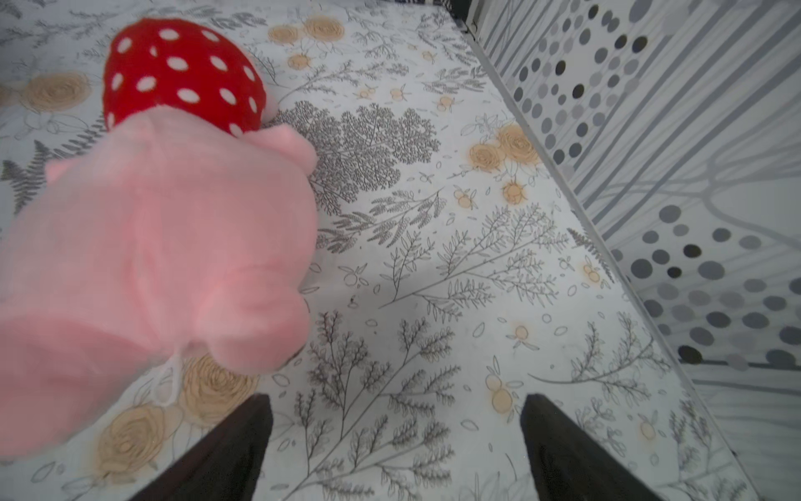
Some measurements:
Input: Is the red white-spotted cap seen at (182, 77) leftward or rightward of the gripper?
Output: My answer: left.
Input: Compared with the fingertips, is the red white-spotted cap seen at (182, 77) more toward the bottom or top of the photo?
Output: The red white-spotted cap seen at (182, 77) is nearer the top of the photo than the fingertips.
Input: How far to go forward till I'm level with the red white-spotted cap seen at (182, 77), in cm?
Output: 9.3 cm ahead.
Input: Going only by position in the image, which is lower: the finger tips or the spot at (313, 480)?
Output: In the image, the spot at (313, 480) appears lower than the finger tips.
